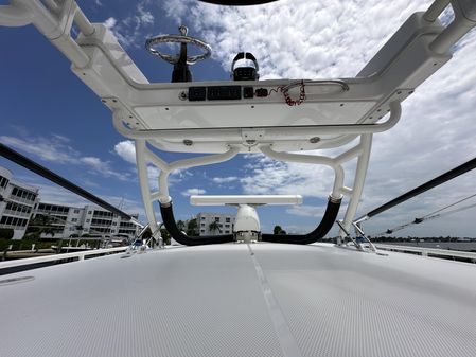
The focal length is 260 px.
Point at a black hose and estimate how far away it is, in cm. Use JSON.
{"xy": [314, 233], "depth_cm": 242.0}
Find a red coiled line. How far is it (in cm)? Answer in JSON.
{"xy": [287, 94], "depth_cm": 134.5}
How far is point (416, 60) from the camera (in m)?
1.144
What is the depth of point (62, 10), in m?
0.989
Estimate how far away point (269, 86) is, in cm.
136.8
